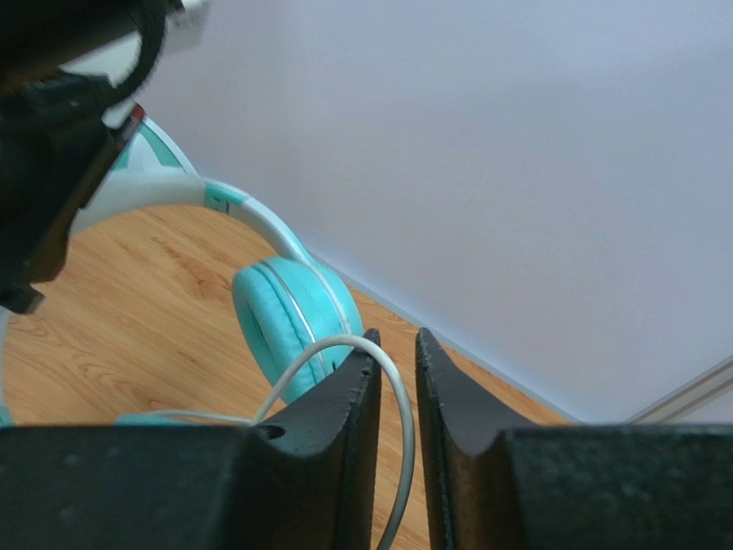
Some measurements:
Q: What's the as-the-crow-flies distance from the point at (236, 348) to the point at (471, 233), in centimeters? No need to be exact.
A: 37 cm
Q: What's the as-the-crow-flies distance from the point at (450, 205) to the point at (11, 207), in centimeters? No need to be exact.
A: 59 cm
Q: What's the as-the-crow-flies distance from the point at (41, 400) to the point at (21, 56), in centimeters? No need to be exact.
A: 45 cm
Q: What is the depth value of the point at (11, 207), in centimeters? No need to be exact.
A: 18 cm
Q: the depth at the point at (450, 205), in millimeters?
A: 710 mm
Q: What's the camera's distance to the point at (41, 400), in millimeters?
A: 486 mm
